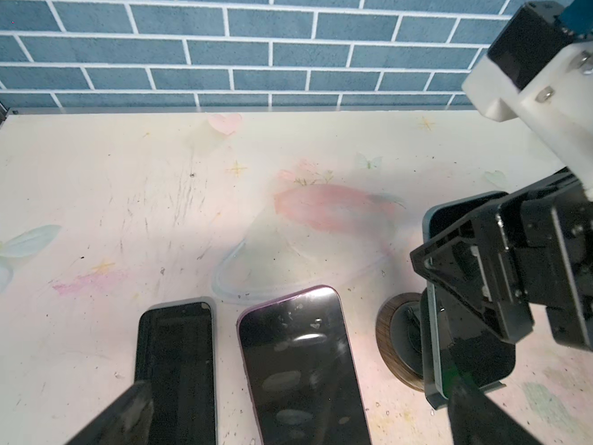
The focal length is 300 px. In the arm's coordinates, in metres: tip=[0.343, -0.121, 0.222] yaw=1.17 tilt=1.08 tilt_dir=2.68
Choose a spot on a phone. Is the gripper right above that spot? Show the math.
Phone: at (292, 333)
Spot straight below the gripper: (275, 422)
Offset right in the picture ≈ 0.008 m
Offset up in the picture ≈ 0.043 m
Picture right, in the arm's axes = (cos(yaw), sin(yaw)) = (cos(1.17), sin(1.17)) = (0.390, 0.921)
Picture up, in the arm's axes = (-sin(yaw), cos(yaw)) = (-0.921, 0.390)
Move = offset right · picture right + offset up · picture up = 0.008 · (0.390, 0.921) + 0.043 · (-0.921, 0.390) = (-0.036, 0.024) m
New position = tip + move = (0.343, -0.121) + (-0.036, 0.024) = (0.307, -0.097) m
Length of the move = √((-0.036)² + 0.024²) = 0.043 m
Lined up (within 0.02 m)? 0.043 ≥ 0.02, so no
